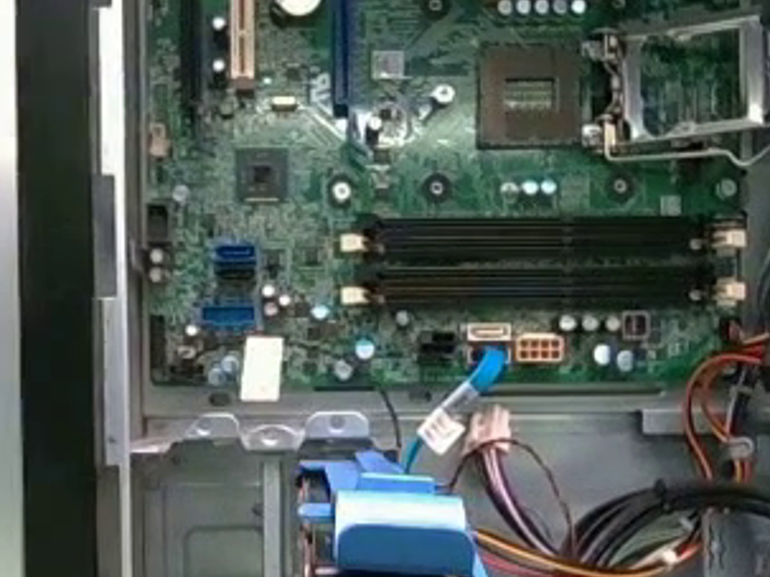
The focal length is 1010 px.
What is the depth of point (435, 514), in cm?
12.2
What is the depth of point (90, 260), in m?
0.259
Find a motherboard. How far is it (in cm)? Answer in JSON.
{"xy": [458, 54], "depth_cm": 40.9}
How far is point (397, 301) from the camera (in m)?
0.408
